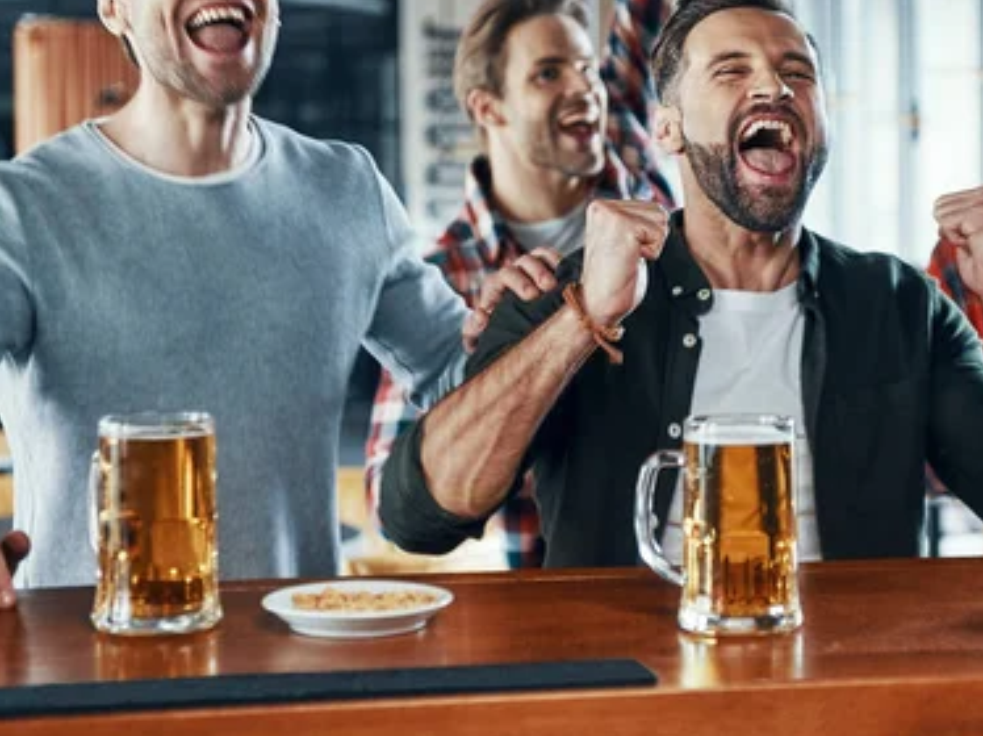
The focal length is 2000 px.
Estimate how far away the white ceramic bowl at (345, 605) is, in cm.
171.0
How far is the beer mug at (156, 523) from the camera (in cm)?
170.5
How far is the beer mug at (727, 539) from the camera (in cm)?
171.8
